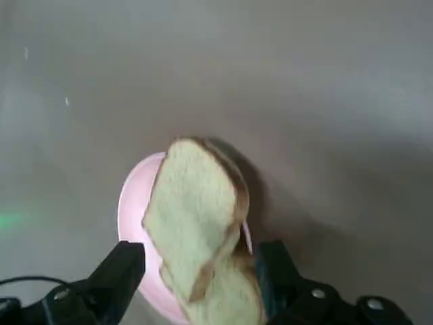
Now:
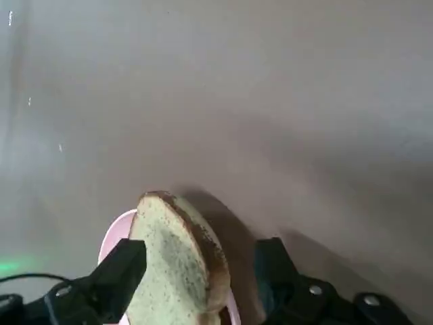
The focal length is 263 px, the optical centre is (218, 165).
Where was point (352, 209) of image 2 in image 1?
[339, 152]
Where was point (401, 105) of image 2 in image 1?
[381, 77]
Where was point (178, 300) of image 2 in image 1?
[209, 218]
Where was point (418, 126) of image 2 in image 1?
[391, 93]
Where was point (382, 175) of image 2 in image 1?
[363, 128]
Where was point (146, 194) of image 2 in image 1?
[178, 139]
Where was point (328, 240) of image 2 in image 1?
[320, 175]
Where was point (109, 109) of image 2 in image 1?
[127, 68]
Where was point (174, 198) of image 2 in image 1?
[205, 141]
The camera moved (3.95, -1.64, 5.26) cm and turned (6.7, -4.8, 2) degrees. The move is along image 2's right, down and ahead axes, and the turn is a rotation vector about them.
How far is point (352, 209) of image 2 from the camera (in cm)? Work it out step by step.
Same point in image 1: (339, 152)
Lens distortion: small
Without the rotation = (339, 152) rotated by (-6.7, 4.8, -2) degrees = (367, 178)
Disparity in y = 178 - 209 = -31 px
Pixels from centre = 178 - 165 = 13 px
Depth = (focal length · move down - pixels from centre · move ahead) / disparity = (263 · (-1.64) - 13 · 5.26) / (-31) = (-431.32 - 68.38) / (-31) = -499.7 / (-31) = 16.1 cm
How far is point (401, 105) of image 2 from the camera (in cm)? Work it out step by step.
Same point in image 1: (381, 77)
Lens distortion: small
Without the rotation = (381, 77) rotated by (-6.7, 4.8, -2) degrees = (404, 100)
Disparity in y = 100 - 105 = -5 px, too small to triangulate
Estimated depth ≈ 14.3 cm
